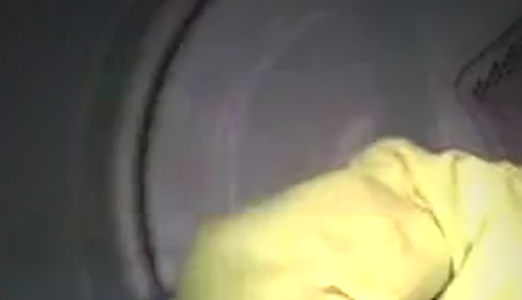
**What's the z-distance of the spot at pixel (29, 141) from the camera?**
About 19.7 inches

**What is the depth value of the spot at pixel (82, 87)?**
About 21.7 inches

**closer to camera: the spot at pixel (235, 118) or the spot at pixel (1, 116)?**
The spot at pixel (1, 116)

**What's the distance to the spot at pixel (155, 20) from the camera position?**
About 23.5 inches

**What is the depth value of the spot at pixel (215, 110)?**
About 25.4 inches

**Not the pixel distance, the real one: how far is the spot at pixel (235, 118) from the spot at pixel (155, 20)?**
About 5.1 inches

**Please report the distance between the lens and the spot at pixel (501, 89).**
About 22.8 inches

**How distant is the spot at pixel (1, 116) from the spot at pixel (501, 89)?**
About 17.9 inches

